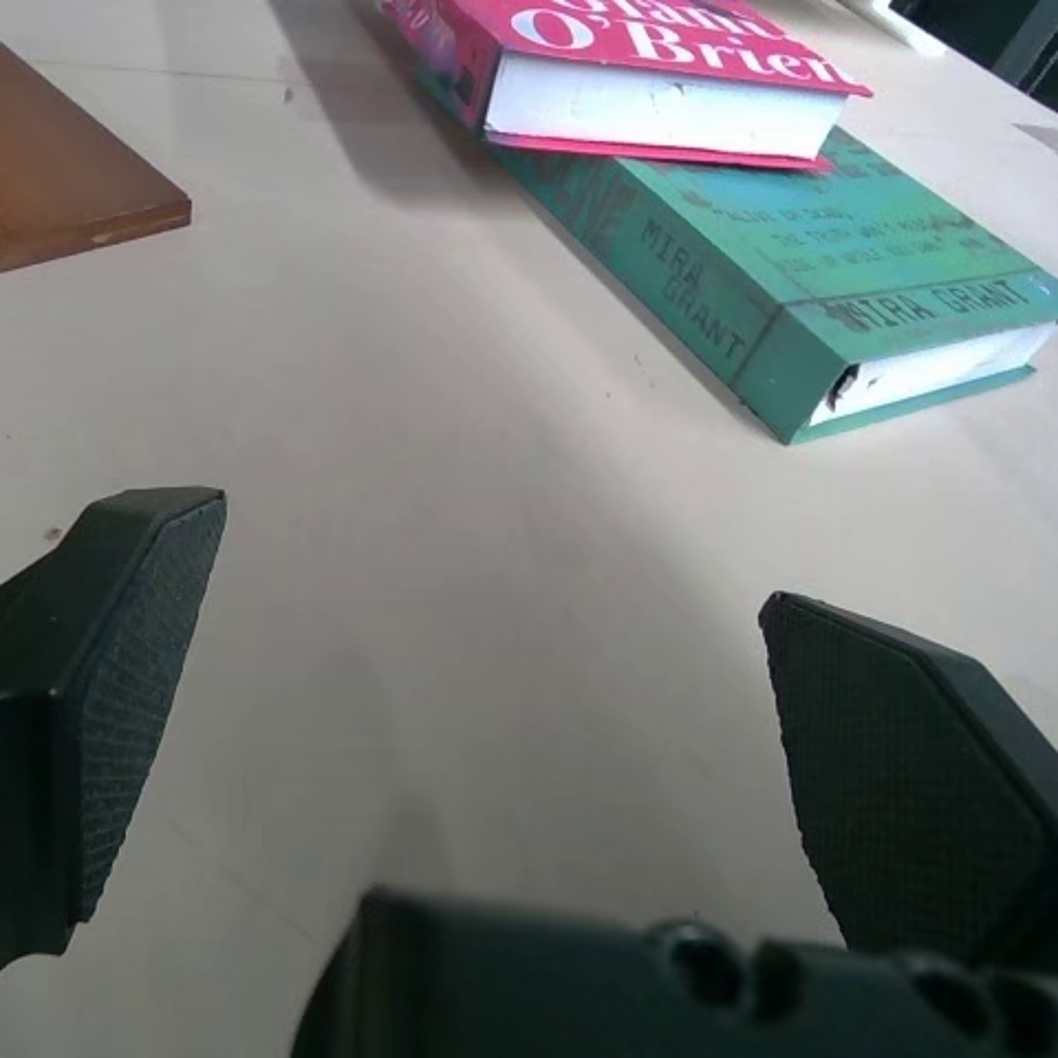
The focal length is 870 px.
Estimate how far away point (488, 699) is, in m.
0.158
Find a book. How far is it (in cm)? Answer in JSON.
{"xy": [642, 78], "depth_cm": 27.4}
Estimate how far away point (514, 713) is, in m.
0.158
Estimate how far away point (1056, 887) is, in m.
0.061
